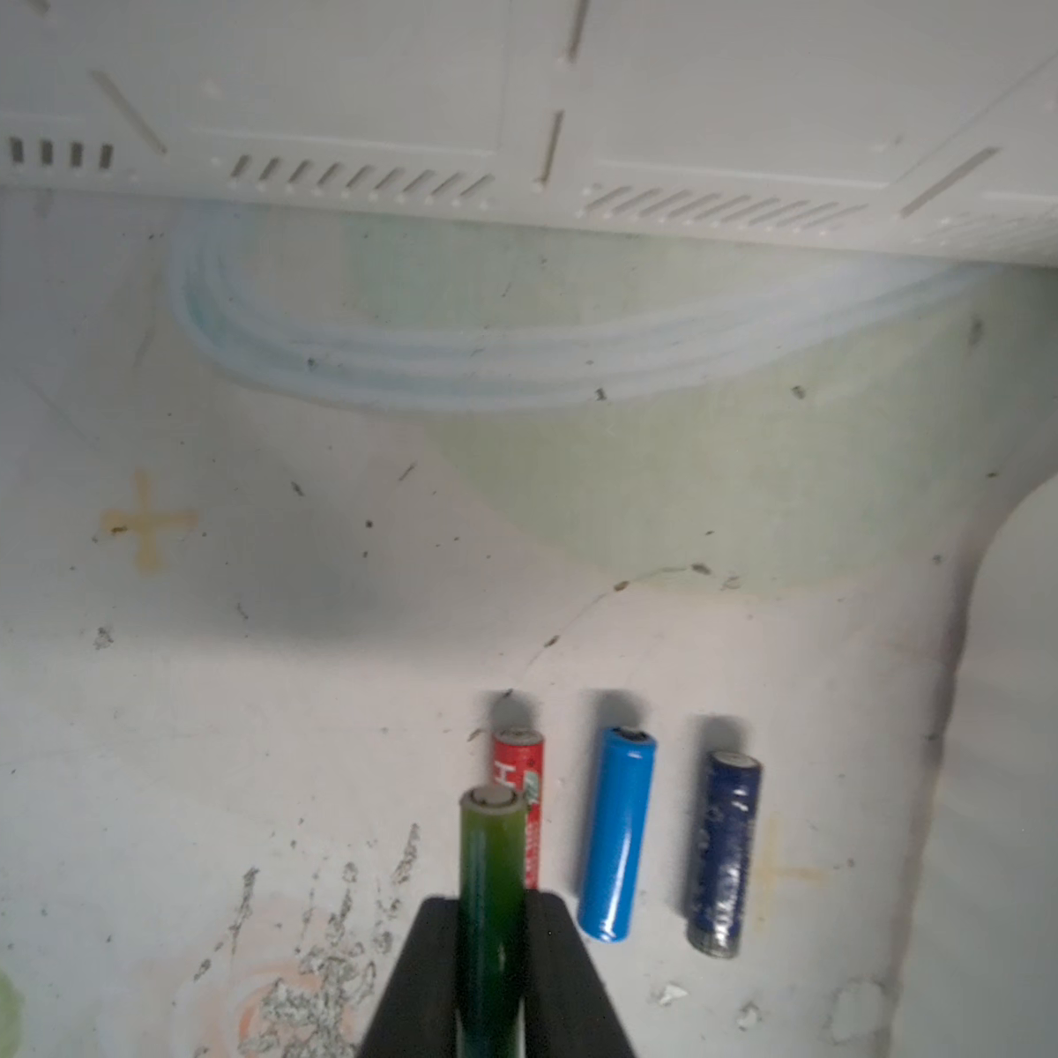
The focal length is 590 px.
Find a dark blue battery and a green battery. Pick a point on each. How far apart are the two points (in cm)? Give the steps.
Dark blue battery: pixel (734, 773), depth ~ 14.7 cm
Green battery: pixel (494, 809), depth ~ 8.3 cm
Difference in the image plane ~ 6.2 cm
Depth difference = 14.7 - 8.3 = 6.4 cm
Total distance = sqrt(difference in the image plane**2 + depth difference**2) = sqrt(6.2**2 + 6.4**2) = 8.9 cm
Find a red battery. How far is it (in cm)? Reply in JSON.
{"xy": [517, 743], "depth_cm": 14.3}
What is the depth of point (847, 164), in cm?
11.2
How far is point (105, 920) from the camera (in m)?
0.16
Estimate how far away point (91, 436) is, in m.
0.15
